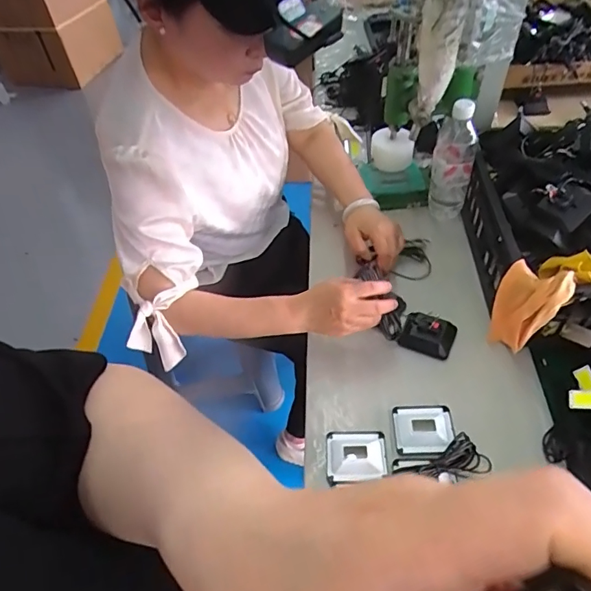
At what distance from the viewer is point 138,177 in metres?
0.654

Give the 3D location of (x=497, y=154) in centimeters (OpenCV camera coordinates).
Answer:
(36.4, -25.4, 86.2)

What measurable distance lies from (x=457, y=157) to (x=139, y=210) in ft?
1.882

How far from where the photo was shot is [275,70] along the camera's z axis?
2.695 ft

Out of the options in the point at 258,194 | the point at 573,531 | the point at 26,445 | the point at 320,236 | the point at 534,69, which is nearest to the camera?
the point at 573,531

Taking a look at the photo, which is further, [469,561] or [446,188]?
[446,188]

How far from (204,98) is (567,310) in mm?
621

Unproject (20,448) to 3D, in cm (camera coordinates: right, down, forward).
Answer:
(-12.4, 6.9, 21.5)

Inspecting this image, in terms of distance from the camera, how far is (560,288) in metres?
0.623

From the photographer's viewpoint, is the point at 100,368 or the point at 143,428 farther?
the point at 100,368

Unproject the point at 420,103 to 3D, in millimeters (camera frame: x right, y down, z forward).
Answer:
(205, -315, 787)

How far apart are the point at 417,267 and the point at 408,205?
0.173 m

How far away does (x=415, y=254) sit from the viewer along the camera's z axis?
898 mm

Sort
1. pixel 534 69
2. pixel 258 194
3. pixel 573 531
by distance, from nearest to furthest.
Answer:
pixel 573 531 < pixel 258 194 < pixel 534 69

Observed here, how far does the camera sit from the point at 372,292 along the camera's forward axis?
2.285 feet

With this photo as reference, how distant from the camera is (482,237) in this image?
0.855 metres

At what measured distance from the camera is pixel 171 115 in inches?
27.63

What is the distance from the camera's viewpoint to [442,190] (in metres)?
0.920

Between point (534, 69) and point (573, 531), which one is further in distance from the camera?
point (534, 69)

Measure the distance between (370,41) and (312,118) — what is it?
1046mm

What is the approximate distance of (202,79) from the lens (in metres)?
0.663

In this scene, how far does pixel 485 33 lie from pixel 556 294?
47.2cm

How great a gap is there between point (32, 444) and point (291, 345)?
0.927 meters
